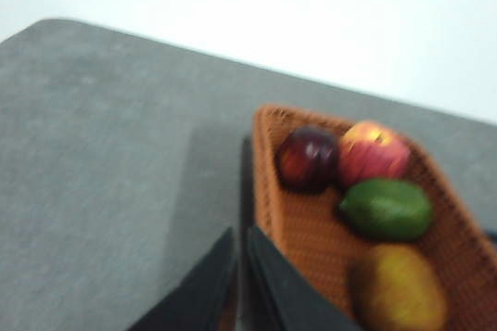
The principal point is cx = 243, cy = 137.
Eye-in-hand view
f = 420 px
**What translation, in inches, carries the fingertip point onto the yellow-brown fruit? Express it along the camera axes: x right, y down, z forward.**
[4.0, 2.9, 6.1]

**so where's the red apple relative to the camera? x, y, z please, in inches, axes x right, y down, z forward.**
[4.9, 0.6, 15.9]

